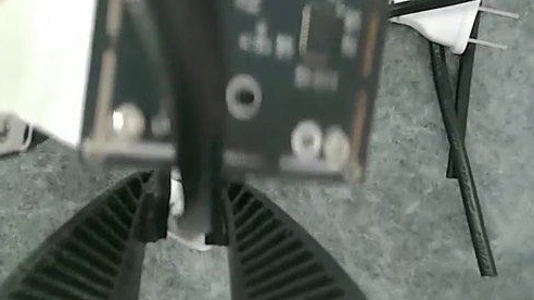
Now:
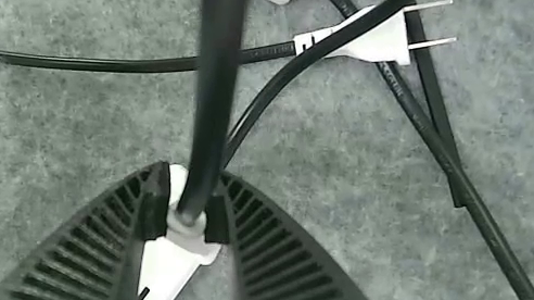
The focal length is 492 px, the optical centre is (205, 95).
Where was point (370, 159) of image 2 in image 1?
[395, 117]
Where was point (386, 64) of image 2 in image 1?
[438, 47]
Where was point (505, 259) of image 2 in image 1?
[475, 224]
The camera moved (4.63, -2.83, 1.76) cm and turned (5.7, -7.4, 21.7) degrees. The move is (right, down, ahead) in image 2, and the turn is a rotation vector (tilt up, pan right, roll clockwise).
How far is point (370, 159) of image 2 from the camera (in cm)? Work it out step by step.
In image 1: (395, 117)
Lens distortion: small
With the camera's turn undone = (395, 117) rotated by (-5.7, 7.4, -21.7) degrees = (475, 79)
Parallax in x = 475 − 370 = 105 px
Pixels from centre = 475 − 205 = 270 px
Depth = (focal length × move right − pixels from centre × move ahead) ÷ parallax = (492 × 4.63 − 270 × 1.76) ÷ 105 = (2277.96 − 475.2) ÷ 105 = 1802.76 ÷ 105 = 17.2 cm
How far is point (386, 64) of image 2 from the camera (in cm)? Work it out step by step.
In image 1: (438, 47)
Lens distortion: small
With the camera's turn undone = (438, 47) rotated by (-5.7, 7.4, -21.7) degrees = (488, -6)
Parallax in x = 488 − 386 = 102 px
Pixels from centre = 488 − 205 = 283 px
Depth = (focal length × move right − pixels from centre × move ahead) ÷ parallax = (492 × 4.63 − 283 × 1.76) ÷ 102 = (2277.96 − 498.08) ÷ 102 = 1779.88 ÷ 102 = 17.4 cm
